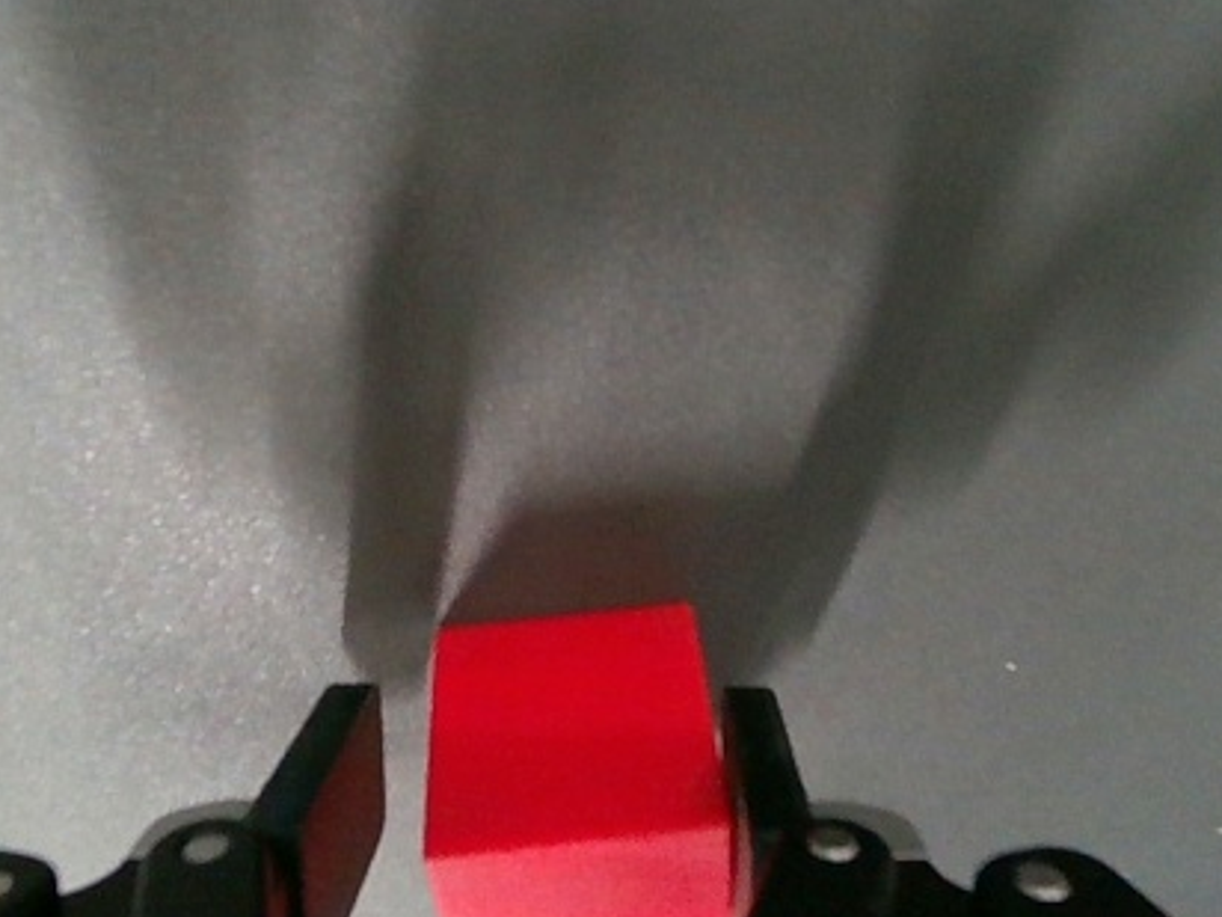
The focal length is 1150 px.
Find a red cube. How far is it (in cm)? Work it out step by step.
Position in the image: (576, 844)
Endpoints: (428, 823), (725, 791)
Span in pixels = sqrt((725 - 428)^2 + (823 - 791)^2) = 299 px
Physical span ≈ 3.4 cm
Depth = focal length * physical span / span in pixels = 1150 * 3.4 / 299 = 13.1 cm
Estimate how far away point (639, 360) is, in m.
0.136
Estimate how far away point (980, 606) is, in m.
0.163
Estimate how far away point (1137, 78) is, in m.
0.120
